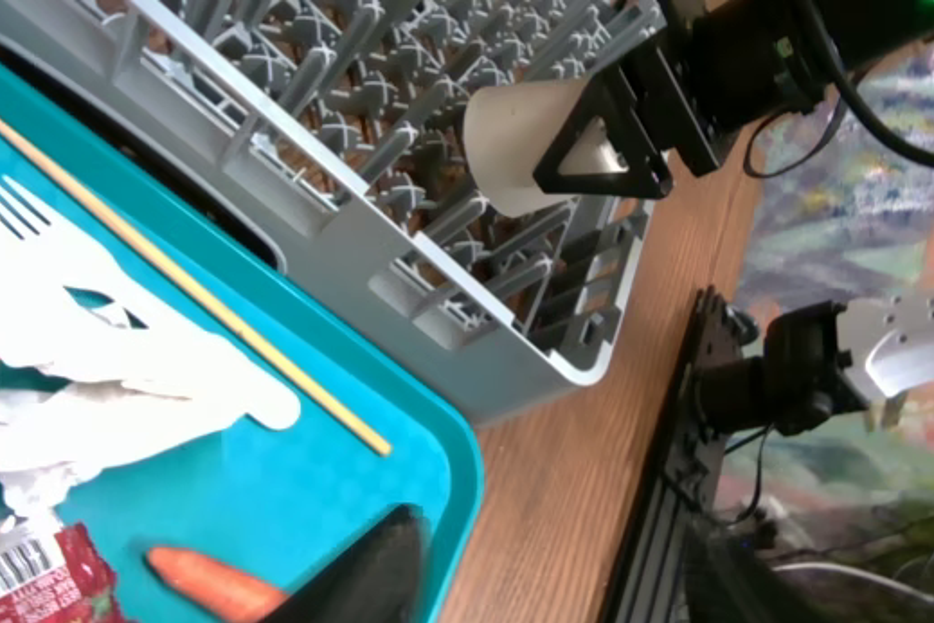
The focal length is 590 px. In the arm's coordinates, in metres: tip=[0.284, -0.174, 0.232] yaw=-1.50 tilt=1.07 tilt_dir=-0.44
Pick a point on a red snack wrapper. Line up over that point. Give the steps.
Red snack wrapper: pixel (45, 578)
Spot straight below the gripper: (198, 558)
Error right in the image: about -0.050 m
Error up in the image: about -0.008 m
Image right, in the arm's axes = (cos(yaw), sin(yaw)) = (cos(-1.50), sin(-1.50)) = (0.071, -0.997)
Image up, in the arm's axes = (-sin(yaw), cos(yaw)) = (0.997, 0.071)
Move = error right * image right + error up * image up = -0.050 * (0.071, -0.997) + (-0.008) * (0.997, 0.071) = (-0.012, 0.049) m
New position = tip + move = (0.284, -0.174) + (-0.012, 0.049) = (0.272, -0.125) m
Distance to move = sqrt((-0.012)^2 + 0.049^2) = 0.050 m
Lined up to begin with (within 0.02 m)? 0.050 >= 0.02, so no
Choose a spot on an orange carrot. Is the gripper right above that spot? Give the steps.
Orange carrot: pixel (231, 593)
Spot straight below the gripper: (198, 558)
Error right in the image: about 0.015 m
Error up in the image: about -0.013 m
Image right, in the arm's axes = (cos(yaw), sin(yaw)) = (cos(-1.50), sin(-1.50)) = (0.071, -0.997)
Image up, in the arm's axes = (-sin(yaw), cos(yaw)) = (0.997, 0.071)
Move = error right * image right + error up * image up = 0.015 * (0.071, -0.997) + (-0.013) * (0.997, 0.071) = (-0.012, -0.016) m
New position = tip + move = (0.284, -0.174) + (-0.012, -0.016) = (0.272, -0.190) m
Distance to move = sqrt((-0.012)^2 + (-0.016)^2) = 0.02000 m
Lined up (within 0.02 m)? 0.02000 >= 0.02, so no
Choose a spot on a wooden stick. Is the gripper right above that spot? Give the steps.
Wooden stick: pixel (114, 222)
Spot straight below the gripper: (198, 558)
Error right in the image: about -0.067 m
Error up in the image: about 0.146 m
Image right, in the arm's axes = (cos(yaw), sin(yaw)) = (cos(-1.50), sin(-1.50)) = (0.071, -0.997)
Image up, in the arm's axes = (-sin(yaw), cos(yaw)) = (0.997, 0.071)
Move = error right * image right + error up * image up = -0.067 * (0.071, -0.997) + 0.146 * (0.997, 0.071) = (0.141, 0.077) m
New position = tip + move = (0.284, -0.174) + (0.141, 0.077) = (0.425, -0.097) m
Distance to move = sqrt(0.141^2 + 0.077^2) = 0.161 m
Lined up (within 0.02 m)? 0.161 >= 0.02, so no
